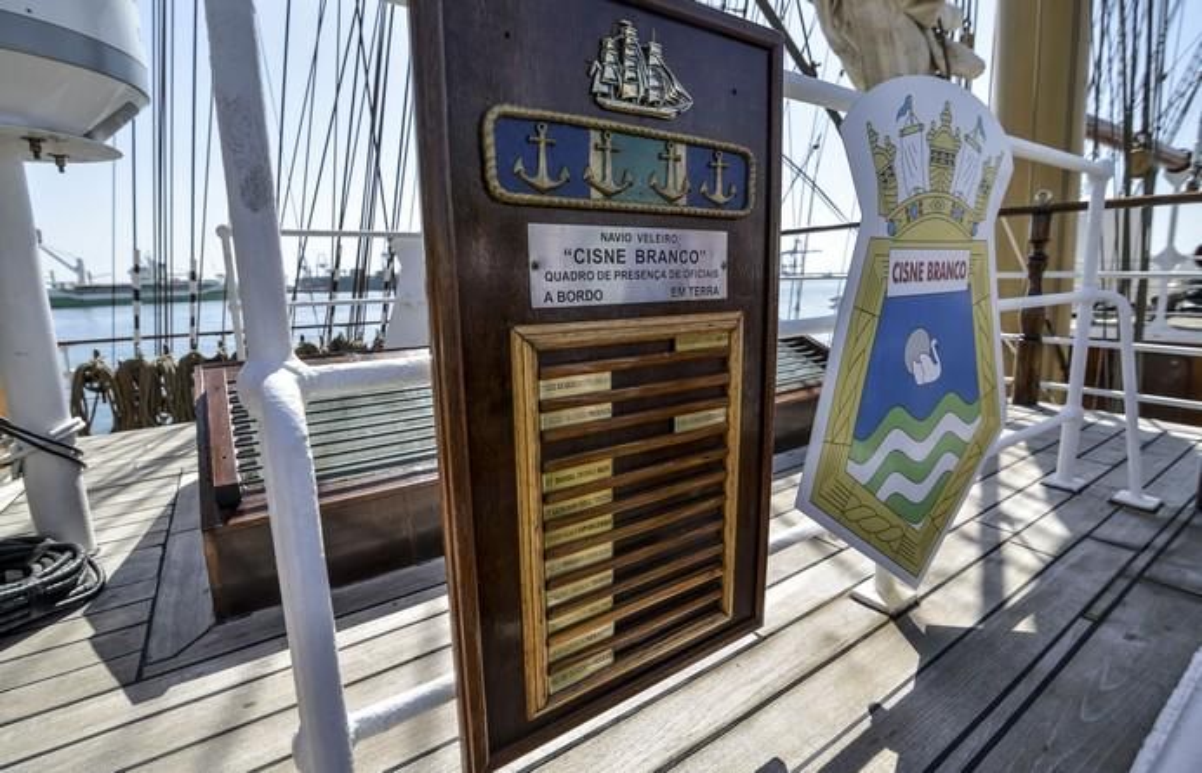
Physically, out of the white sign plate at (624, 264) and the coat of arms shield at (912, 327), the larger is the coat of arms shield.
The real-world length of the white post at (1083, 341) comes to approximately 0.9 m.
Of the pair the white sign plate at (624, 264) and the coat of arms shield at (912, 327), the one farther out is the coat of arms shield.
